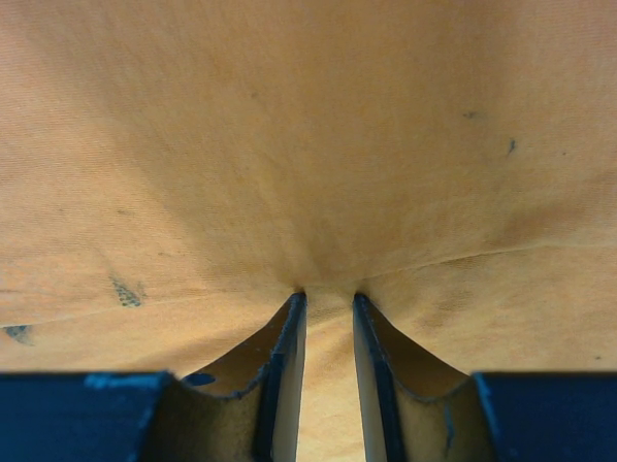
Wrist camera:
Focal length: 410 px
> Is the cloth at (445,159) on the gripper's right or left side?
Aligning the TCP with the cloth at (445,159) requires a shift to the right.
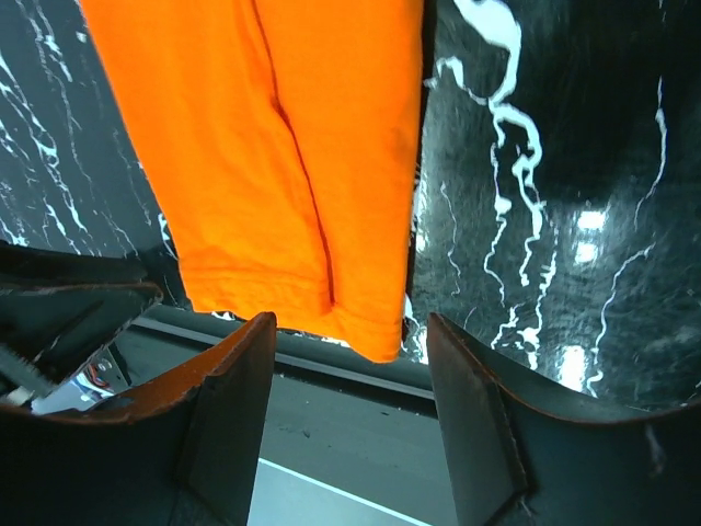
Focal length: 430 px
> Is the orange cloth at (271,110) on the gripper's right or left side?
Aligning the TCP with the orange cloth at (271,110) requires a shift to the left.
